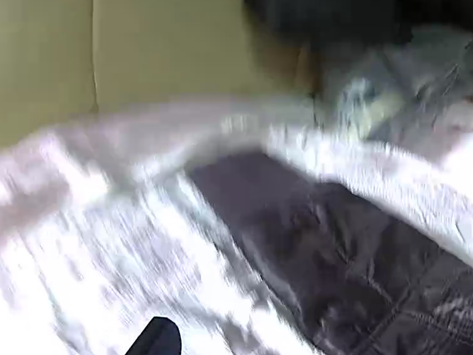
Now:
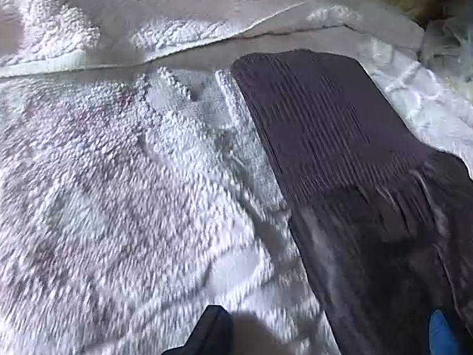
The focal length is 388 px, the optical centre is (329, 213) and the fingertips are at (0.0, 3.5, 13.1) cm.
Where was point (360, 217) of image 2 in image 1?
[264, 219]
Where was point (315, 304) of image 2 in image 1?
[255, 274]
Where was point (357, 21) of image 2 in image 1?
[254, 122]
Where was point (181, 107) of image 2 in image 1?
[164, 200]
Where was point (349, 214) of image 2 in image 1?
[259, 220]
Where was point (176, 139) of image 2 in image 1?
[166, 217]
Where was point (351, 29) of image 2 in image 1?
[252, 129]
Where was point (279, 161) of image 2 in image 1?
[222, 213]
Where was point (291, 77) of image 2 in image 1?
[219, 170]
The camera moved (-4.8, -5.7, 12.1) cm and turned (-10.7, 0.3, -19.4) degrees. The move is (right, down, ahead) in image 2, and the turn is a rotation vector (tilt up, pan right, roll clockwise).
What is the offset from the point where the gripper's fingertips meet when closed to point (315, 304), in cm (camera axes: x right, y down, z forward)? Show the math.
Match in image 1: (255, 274)
Lens distortion: small
Corrected for the turn = (255, 274) rotated by (10.7, -0.3, 19.4) degrees = (249, 174)
Shift in y = 174 - 304 = -130 px
Pixels from centre = 174 - 213 = -39 px
Depth = (focal length * move down - pixels from centre * move ahead) / shift = (388 * (-5.7) - (-39) * 12.1) / (-130) = (-2211.6 - (-471.9)) / (-130) = -1739.7 / (-130) = 13.4 cm
Right of the camera = (x - centre x) * depth / focal length = (315 - 329) * 13.4 / 388 = -0.5 cm
Down from the camera = (y - centre y) * depth / focal length = (304 - 213) * 13.4 / 388 = 3.1 cm
Offset = (right, down, depth) - fingertips = (-0.5, 3.1, 13.4) - (0.0, 3.5, 13.1) = (-0.5, -0.4, 0.3) cm
Between the fingers? yes
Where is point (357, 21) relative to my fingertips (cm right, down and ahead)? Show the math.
Match in image 1: (254, 122)
Lens distortion: too large to triangulate
Depth by eye ~ 23.0 cm
Right of the camera ~ 1.8 cm
Down from the camera ~ -12.6 cm
Offset = (right, down, depth) - fingertips = (1.8, -12.6, 23.0) - (0.0, 3.5, 13.1) = (1.8, -16.1, 9.9) cm
Between the fingers? no
